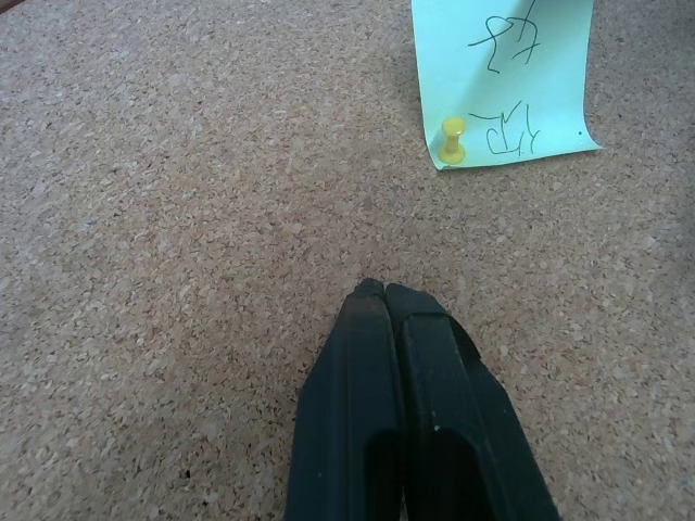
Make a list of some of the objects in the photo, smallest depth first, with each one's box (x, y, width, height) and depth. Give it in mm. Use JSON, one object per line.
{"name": "yellow push pin", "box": [439, 117, 27, 48], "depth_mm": 125}
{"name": "light green sticky note", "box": [412, 0, 189, 169], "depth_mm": 128}

